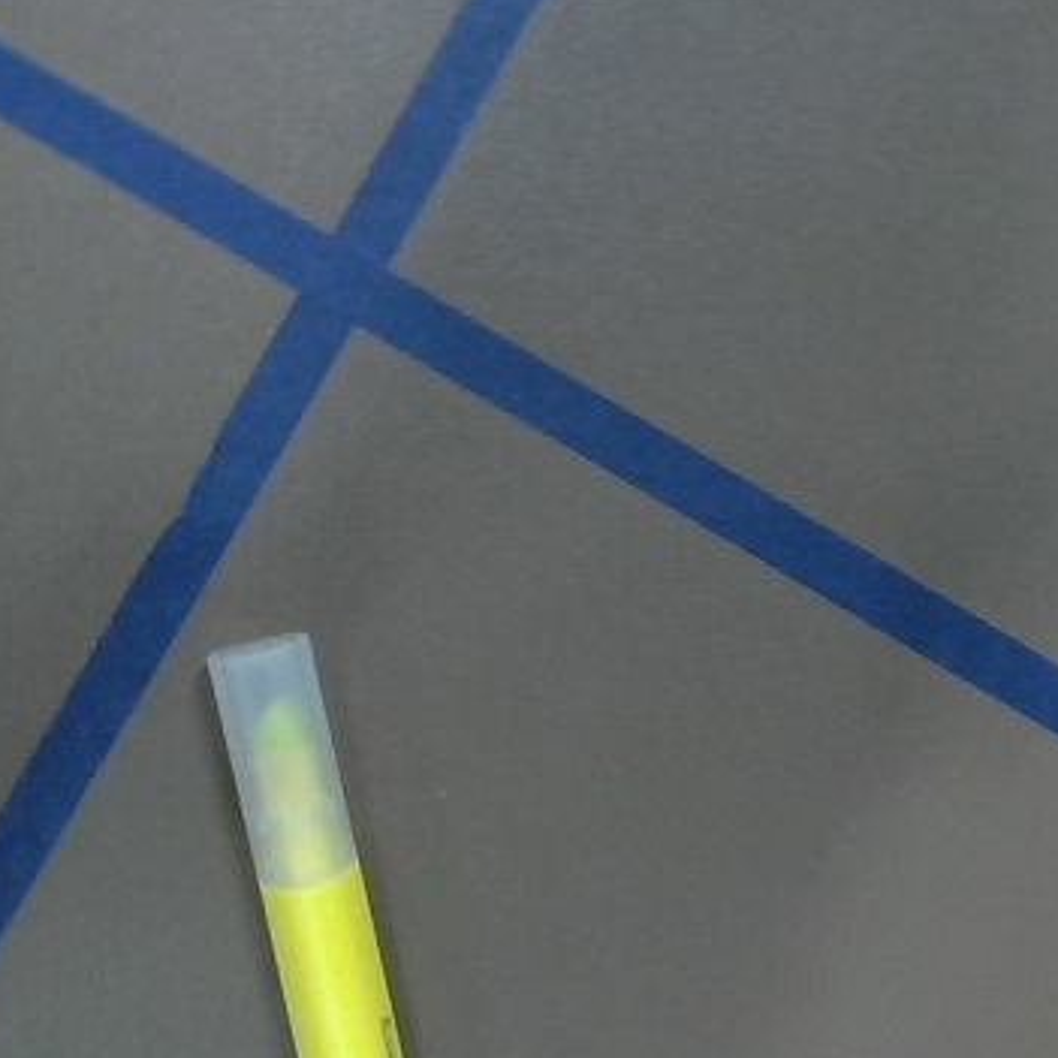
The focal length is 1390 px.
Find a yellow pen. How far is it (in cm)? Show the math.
Location: (330, 993)
Endpoints: (273, 954), (376, 931)
Size in pixels = sqrt((376 - 273)**2 + (954 - 931)**2) = 106 px
Real size ~ 1.6 cm
Distance from the camera = focal length * real size / size in pixels = 1390 * 1.6 / 106 = 21.0 cm
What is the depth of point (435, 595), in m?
0.218
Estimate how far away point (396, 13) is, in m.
0.215
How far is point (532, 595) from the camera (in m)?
0.220
